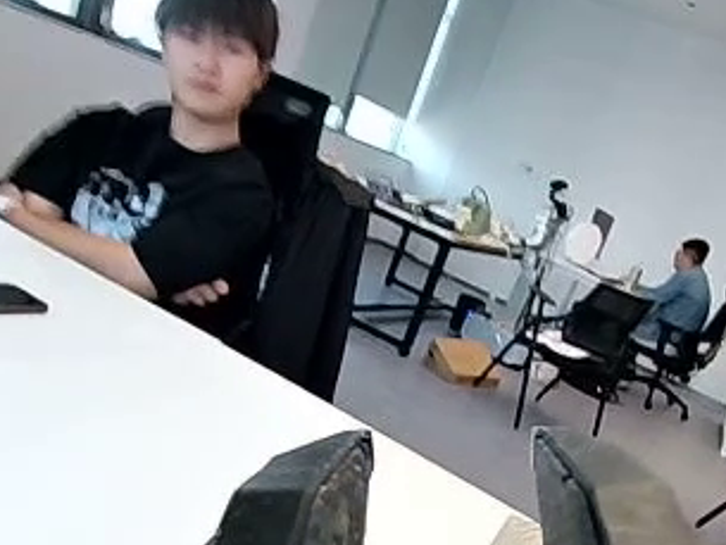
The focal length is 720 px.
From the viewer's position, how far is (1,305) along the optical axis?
2.433 ft

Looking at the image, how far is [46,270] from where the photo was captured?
37.12 inches

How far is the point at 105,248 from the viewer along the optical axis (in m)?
1.114

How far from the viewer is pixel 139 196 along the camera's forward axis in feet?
3.866

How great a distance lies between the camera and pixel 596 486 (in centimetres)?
6.9

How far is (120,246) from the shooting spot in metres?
1.122

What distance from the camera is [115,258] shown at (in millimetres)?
1112

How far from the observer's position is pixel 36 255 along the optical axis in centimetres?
98.1
